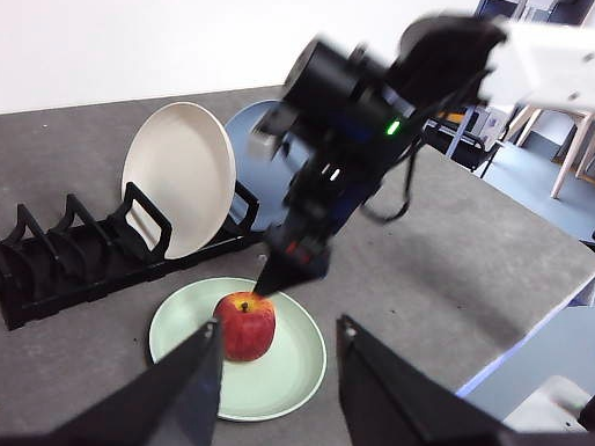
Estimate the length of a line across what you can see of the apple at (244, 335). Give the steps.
Actual size ≈ 7.5 cm
Opposite edges: (244, 292), (244, 362)
Size in pixels = 362 − 292 = 70 px
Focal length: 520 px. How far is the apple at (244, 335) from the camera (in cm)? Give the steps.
Depth = focal length × actual size / size in pixels = 520 × 7.5 / 70 = 55.7 cm
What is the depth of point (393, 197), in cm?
96.6
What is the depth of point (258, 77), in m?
1.211
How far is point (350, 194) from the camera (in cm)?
43.8
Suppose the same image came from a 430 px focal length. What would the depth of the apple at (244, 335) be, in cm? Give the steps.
Depth = focal length × actual size / size in pixels = 430 × 7.5 / 70 = 46.1 cm
